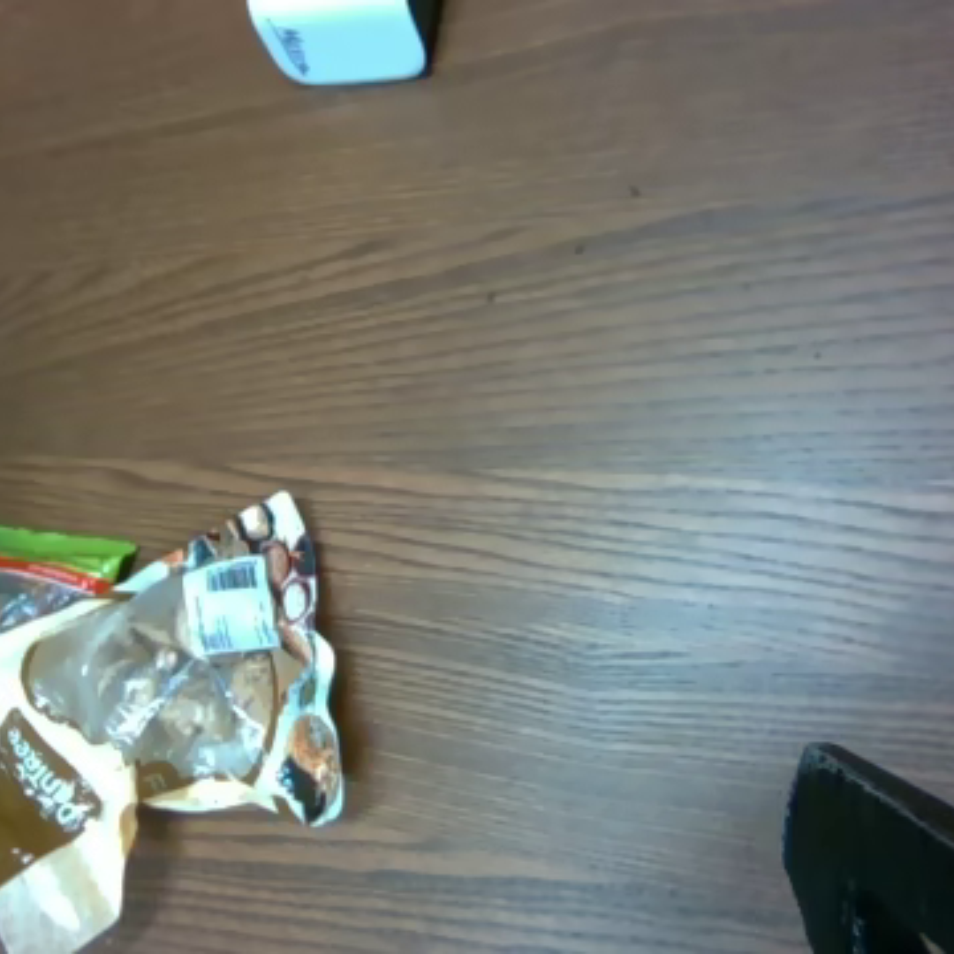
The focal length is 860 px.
[request] Treating the picture as a map oriented with north at the top, which is further south: the printed black barcode seen at [234, 579] or the packet seen at [46, 798]?
[reply] the packet
[request] Nudge the packet seen at [46, 798] a little leftward in the picture: are the printed black barcode seen at [234, 579] and the packet seen at [46, 798] then further apart or closer together?
[reply] further apart
[request] If the arm slides the printed black barcode seen at [234, 579] to the left in the image, does that move it toward or away from the packet seen at [46, 798]?
[reply] toward
[request] If the robot must leave behind whichever item appears nearer the bottom of the photo, which of the printed black barcode seen at [234, 579] or the packet seen at [46, 798] does it take?
[reply] the printed black barcode
